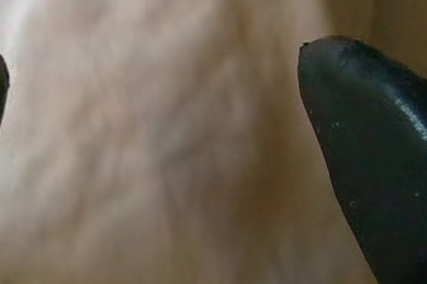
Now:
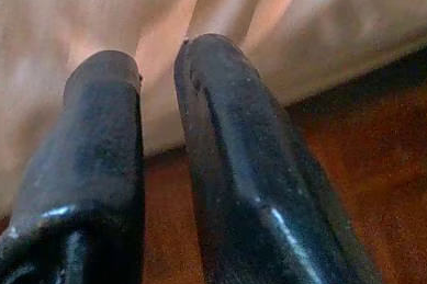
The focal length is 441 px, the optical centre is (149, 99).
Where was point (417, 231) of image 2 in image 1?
out of view
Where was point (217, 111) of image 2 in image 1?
on the gripper
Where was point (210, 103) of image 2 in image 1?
on the gripper
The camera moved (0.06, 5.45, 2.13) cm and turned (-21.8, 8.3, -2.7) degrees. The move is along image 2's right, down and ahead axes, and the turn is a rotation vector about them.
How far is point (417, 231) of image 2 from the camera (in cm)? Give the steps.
Same point in image 1: out of view, so can't triangulate
Depth by eye ≈ 69.2 cm
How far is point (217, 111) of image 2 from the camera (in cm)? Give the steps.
Same point in image 1: it moves with the camera, so can't triangulate
Depth by eye ≈ 7.0 cm
